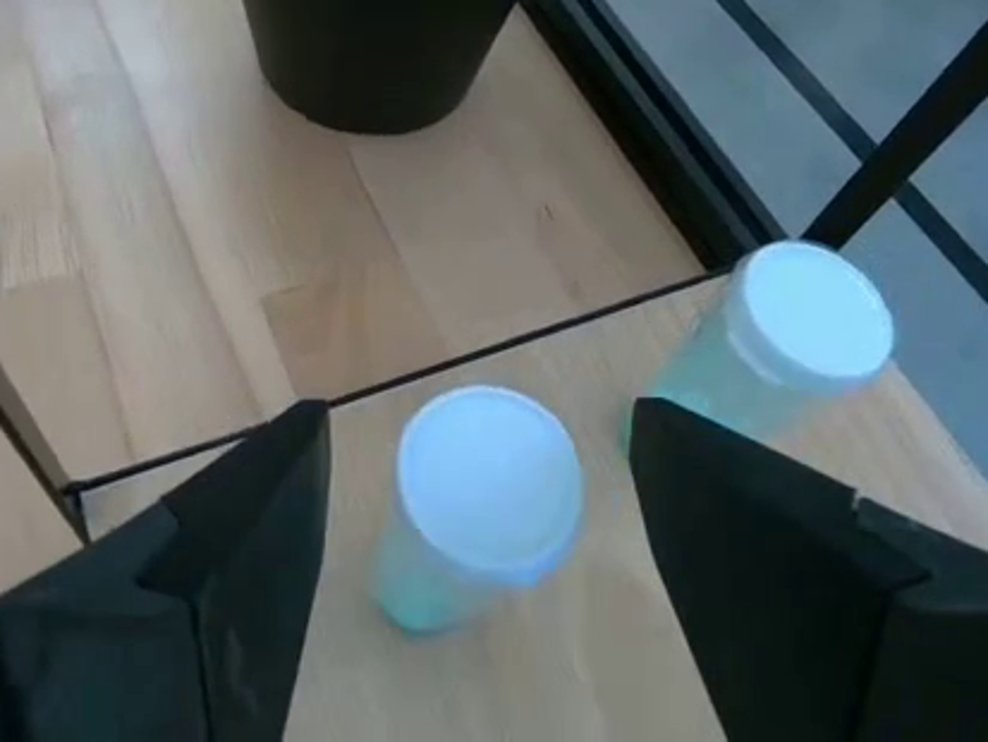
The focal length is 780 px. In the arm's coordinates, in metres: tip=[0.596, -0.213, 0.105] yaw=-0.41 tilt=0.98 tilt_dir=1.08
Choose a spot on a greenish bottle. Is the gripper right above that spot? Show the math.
Greenish bottle: at (479, 508)
Going straight down, the gripper lands at: (495, 440)
Gap right in the image ≈ -0.002 m
Gap up in the image ≈ -0.010 m
Image right, in the arm's axes = (cos(yaw), sin(yaw)) = (cos(-0.41), sin(-0.41)) = (0.917, -0.399)
Image up, in the arm's axes = (-sin(yaw), cos(yaw)) = (0.399, 0.917)
Move = gap right · image right + gap up · image up = -0.002 · (0.917, -0.399) + (-0.010) · (0.399, 0.917) = (-0.006, -0.008) m
Target = tip + move = (0.596, -0.213) + (-0.006, -0.008) = (0.590, -0.221) m
Length of the move = √((-0.006)² + (-0.008)²) = 0.010 m
Lined up (within 0.02 m)? 0.010 < 0.02, so yes
